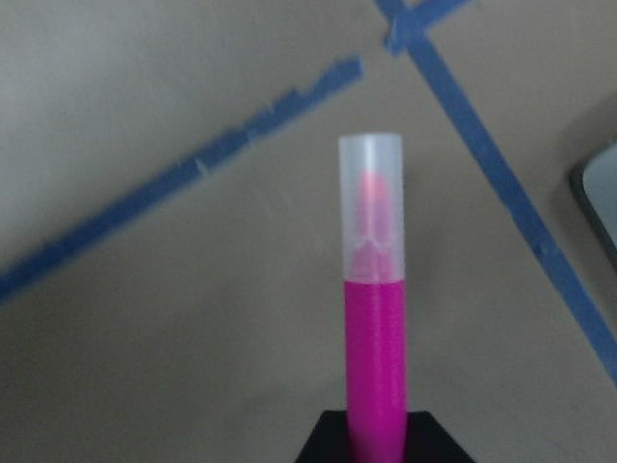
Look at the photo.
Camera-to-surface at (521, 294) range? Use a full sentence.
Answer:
The z-distance from the camera to the surface at (521, 294) is 227 millimeters.
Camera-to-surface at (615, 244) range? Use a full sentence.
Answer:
The z-distance from the camera to the surface at (615, 244) is 221 millimeters.
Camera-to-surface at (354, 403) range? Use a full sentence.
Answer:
The z-distance from the camera to the surface at (354, 403) is 139 millimeters.
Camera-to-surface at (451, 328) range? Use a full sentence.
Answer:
The z-distance from the camera to the surface at (451, 328) is 226 millimeters.
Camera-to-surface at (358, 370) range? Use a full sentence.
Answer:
The z-distance from the camera to the surface at (358, 370) is 139 millimeters.
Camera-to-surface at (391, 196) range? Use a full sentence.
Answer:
The z-distance from the camera to the surface at (391, 196) is 145 millimeters.
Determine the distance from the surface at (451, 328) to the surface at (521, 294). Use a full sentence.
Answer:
From the surface at (451, 328) to the surface at (521, 294) it is 32 millimeters.
